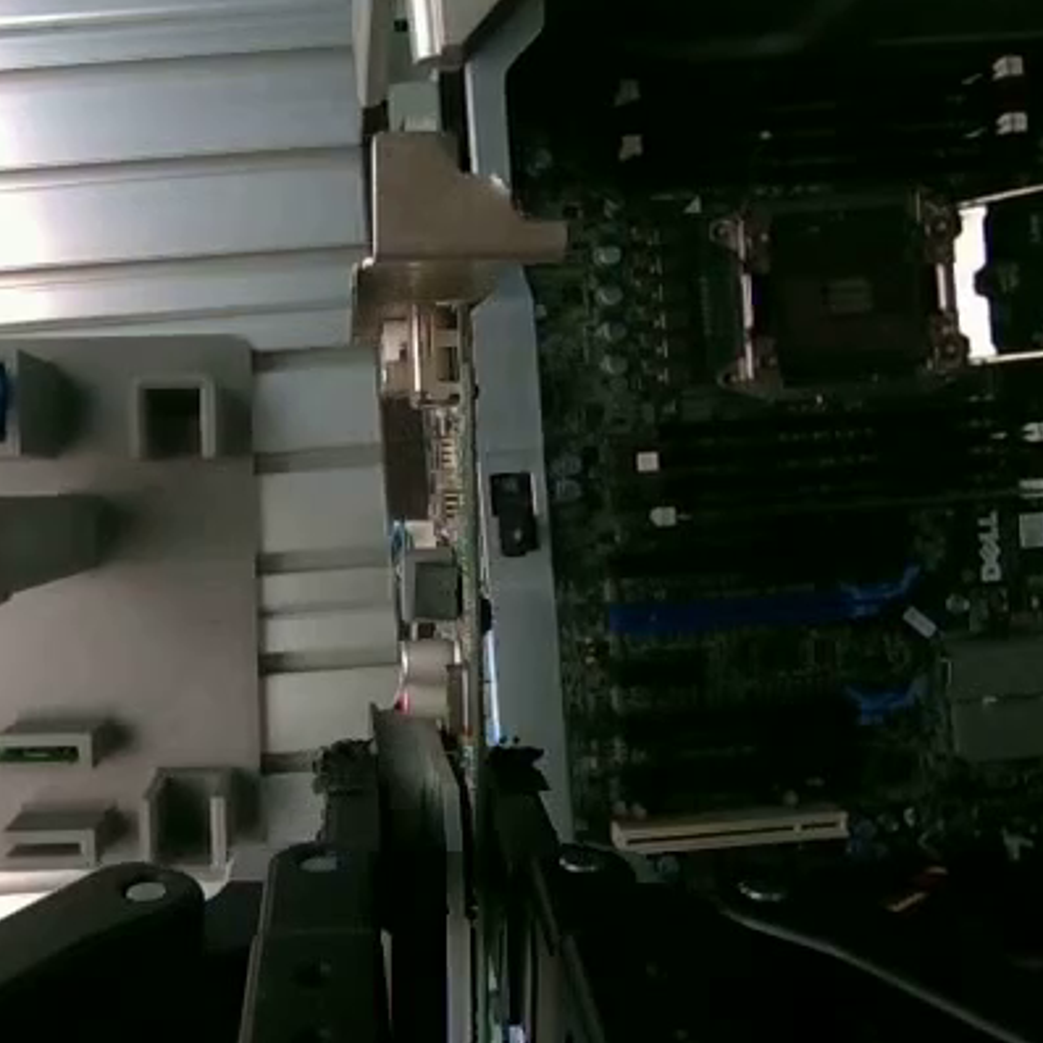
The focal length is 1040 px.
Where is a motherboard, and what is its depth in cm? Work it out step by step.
Position in the image: (884, 579)
Endpoints: (859, 106), (887, 851)
Apparent span = sqrt((887 - 859)^2 + (851 - 106)^2) = 746 px
Real span: about 28.5 cm
Depth = focal length * real span / apparent span = 1040 * 28.5 / 746 = 39.7 cm
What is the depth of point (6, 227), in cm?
40.9
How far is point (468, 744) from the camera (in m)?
0.145
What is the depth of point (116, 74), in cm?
40.8
